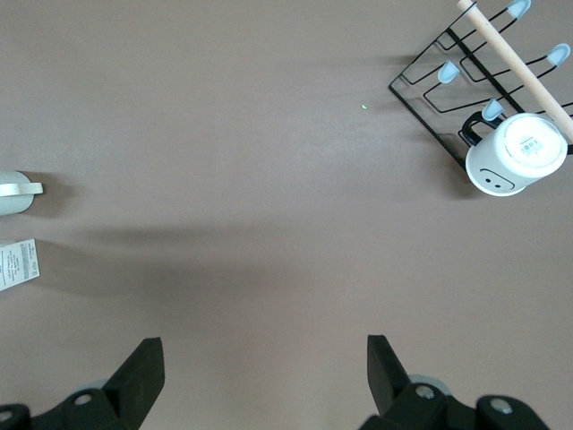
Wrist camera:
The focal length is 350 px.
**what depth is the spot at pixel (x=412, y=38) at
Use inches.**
Roughly 22.2 inches from the viewpoint.

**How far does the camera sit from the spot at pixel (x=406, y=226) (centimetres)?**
Close to 60.4 centimetres.

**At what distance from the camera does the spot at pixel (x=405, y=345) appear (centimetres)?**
63.0 centimetres or so.

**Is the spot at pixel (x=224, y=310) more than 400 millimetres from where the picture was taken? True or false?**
true

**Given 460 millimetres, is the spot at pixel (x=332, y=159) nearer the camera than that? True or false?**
false

